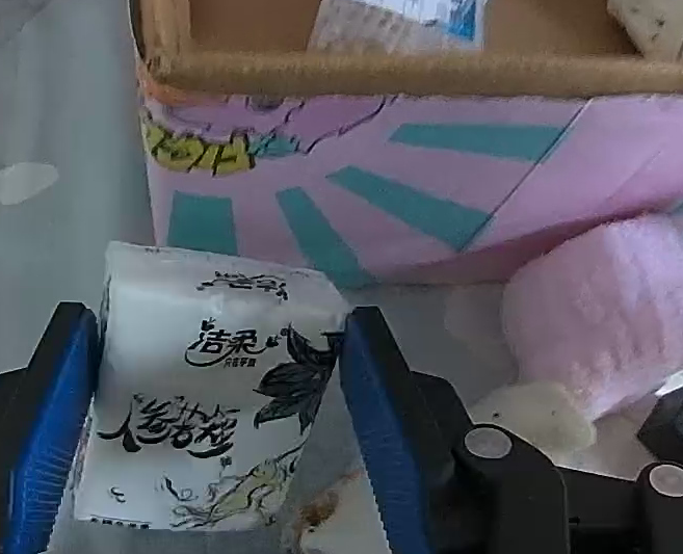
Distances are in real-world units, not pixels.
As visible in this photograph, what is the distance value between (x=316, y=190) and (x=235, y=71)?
0.136 feet

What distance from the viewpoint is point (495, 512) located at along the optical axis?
7.3 cm

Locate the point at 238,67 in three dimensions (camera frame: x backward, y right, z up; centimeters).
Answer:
(-10.8, -1.8, 3.7)

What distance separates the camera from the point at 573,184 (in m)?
0.156

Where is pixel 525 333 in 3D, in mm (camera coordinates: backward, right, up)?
(-182, 54, -17)

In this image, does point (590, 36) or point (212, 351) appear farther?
point (590, 36)

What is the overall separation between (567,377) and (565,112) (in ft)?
0.267

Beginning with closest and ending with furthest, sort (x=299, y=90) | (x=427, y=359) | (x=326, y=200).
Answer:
(x=299, y=90)
(x=326, y=200)
(x=427, y=359)

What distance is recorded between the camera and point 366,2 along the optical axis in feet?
0.678

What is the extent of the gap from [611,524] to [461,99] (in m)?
0.080

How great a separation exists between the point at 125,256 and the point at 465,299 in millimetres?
124

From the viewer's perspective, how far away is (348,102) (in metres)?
0.115

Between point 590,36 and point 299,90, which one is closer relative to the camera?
point 299,90

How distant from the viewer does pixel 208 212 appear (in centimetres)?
14.7

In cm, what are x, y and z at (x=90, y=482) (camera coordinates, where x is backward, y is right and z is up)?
(-12.6, -5.2, -4.6)

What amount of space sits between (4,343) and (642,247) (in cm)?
19.8

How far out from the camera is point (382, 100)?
0.379ft

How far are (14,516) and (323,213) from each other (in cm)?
10.4

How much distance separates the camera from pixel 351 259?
0.181 m

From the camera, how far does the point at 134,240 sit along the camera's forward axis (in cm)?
20.0

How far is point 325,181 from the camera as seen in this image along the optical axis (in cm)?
14.0

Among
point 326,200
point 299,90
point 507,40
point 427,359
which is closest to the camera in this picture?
point 299,90
